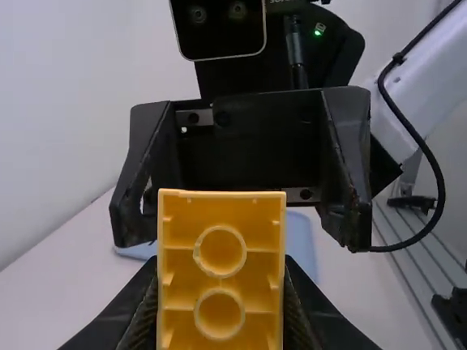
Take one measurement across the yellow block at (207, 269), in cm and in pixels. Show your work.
Real size ≈ 3.1 cm
Endpoints: (157, 269), (284, 271)
Apparent size = √((284 − 157)² + (271 − 269)²) = 127 px
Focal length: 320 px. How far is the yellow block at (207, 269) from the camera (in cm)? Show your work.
Distance from the camera = focal length × real size / apparent size = 320 × 3.1 / 127 = 7.8 cm
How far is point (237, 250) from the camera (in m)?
0.078
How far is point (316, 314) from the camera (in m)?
0.061
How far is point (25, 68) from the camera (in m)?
0.564
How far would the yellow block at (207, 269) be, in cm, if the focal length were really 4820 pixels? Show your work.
Distance from the camera = focal length × real size / apparent size = 4820 × 3.1 / 127 = 117.7 cm
